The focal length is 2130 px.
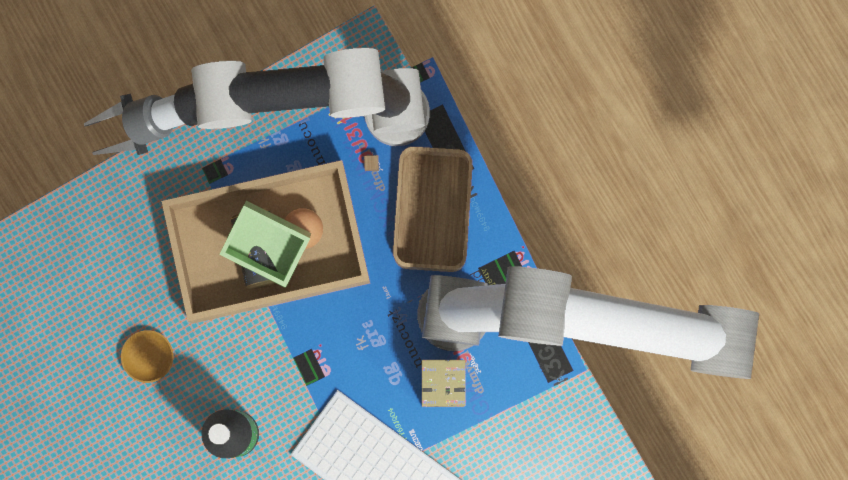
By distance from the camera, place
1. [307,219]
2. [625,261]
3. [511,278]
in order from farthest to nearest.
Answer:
[625,261] → [307,219] → [511,278]

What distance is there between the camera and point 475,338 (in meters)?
3.339

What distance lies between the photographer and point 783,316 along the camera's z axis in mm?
4416

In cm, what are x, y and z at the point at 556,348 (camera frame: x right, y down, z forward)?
(21.8, 17.9, 350.7)

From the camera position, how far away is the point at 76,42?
4466 millimetres

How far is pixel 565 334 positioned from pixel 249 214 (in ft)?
2.218

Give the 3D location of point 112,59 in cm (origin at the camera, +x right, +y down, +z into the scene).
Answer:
(-65.3, -37.8, 446.3)

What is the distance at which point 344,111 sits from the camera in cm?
315.0

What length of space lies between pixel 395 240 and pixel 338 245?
0.107 metres

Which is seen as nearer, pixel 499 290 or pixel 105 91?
pixel 499 290

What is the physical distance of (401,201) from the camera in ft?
11.565

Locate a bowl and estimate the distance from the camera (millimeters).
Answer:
(147, 356), 3502 millimeters

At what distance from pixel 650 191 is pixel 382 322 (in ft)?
3.611

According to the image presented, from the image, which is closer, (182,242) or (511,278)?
(511,278)

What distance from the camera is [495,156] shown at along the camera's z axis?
4.445m

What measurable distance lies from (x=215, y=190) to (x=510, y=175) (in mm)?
1117

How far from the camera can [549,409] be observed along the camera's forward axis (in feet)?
11.478

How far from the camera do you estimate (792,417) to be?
439.7cm

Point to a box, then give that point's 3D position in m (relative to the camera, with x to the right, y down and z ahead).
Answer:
(443, 383), at (0.030, 0.223, 3.312)
